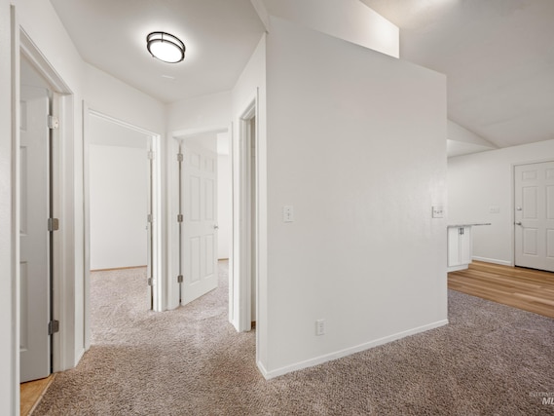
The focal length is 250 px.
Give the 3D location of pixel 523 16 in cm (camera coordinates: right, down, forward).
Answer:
(260, -203, 274)

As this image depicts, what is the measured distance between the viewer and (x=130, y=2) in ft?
4.73

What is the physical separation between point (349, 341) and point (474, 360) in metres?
0.94

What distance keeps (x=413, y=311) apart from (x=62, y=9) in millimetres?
3571

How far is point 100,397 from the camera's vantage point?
1.52 meters

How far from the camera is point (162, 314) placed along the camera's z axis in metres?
2.72

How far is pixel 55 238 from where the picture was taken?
5.57 feet

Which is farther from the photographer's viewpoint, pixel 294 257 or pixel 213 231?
pixel 213 231

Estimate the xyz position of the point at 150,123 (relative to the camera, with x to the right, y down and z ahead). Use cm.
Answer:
(-141, -94, 267)

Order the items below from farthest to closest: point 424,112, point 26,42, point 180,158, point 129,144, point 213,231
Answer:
point 129,144 → point 213,231 → point 180,158 → point 424,112 → point 26,42

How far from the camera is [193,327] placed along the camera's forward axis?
7.99 feet

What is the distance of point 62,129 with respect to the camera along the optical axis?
173 centimetres

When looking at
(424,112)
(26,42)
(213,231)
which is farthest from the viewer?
(213,231)

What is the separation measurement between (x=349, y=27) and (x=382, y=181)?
1662mm

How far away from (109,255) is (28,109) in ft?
13.1

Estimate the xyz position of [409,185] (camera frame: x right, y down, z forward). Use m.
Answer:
(1.24, -0.21, 2.39)

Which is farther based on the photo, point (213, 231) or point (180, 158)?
point (213, 231)

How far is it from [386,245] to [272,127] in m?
1.45

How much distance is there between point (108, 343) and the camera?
6.94 feet

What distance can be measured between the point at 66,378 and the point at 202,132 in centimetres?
242

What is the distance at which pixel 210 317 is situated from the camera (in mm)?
2676

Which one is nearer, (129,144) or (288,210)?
(288,210)

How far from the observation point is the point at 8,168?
3.39 feet
